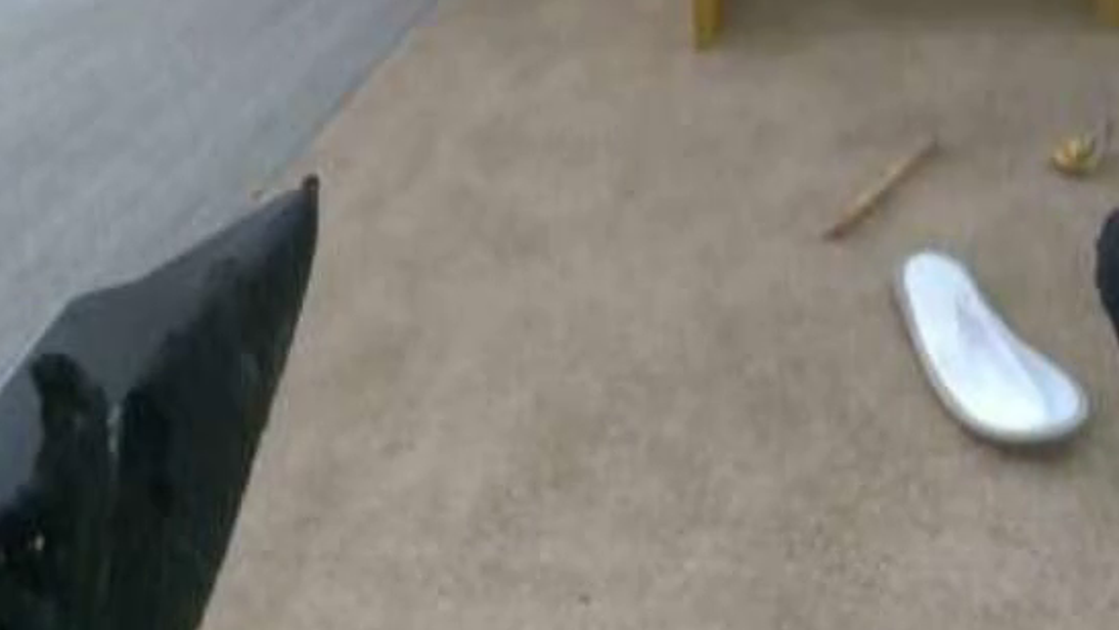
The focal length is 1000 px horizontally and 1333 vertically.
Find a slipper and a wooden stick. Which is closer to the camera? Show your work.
Slipper: at (999, 385), depth ~ 84.1 cm
Wooden stick: at (897, 174), depth ~ 119.6 cm
Depths: 84.1 < 119.6
Answer: slipper
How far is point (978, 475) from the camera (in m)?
0.806
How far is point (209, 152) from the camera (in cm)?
146.3
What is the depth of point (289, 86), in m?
1.652
